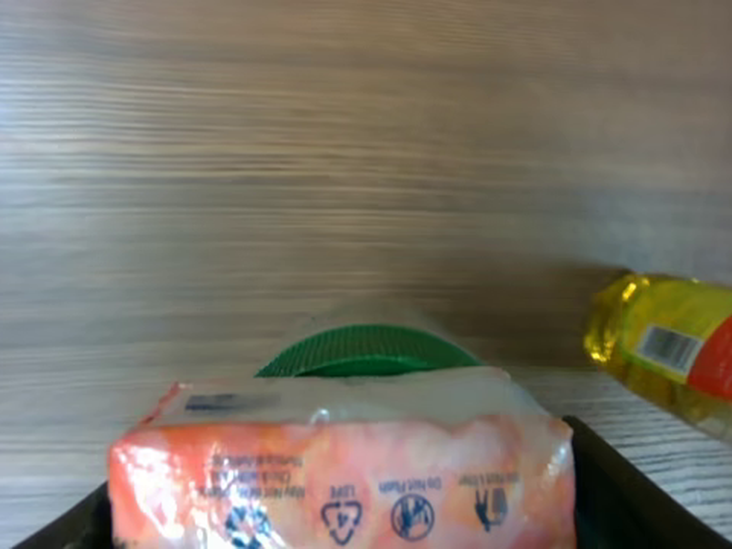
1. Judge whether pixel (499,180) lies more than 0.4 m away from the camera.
no
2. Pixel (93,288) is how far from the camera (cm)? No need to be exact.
Pixel (93,288) sits about 24 cm away.
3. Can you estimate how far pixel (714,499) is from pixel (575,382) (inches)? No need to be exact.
5 in or so.
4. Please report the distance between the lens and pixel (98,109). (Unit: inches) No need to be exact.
Maybe 9 in.
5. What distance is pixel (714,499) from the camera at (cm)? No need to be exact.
29 cm, roughly.
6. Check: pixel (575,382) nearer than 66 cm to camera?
yes
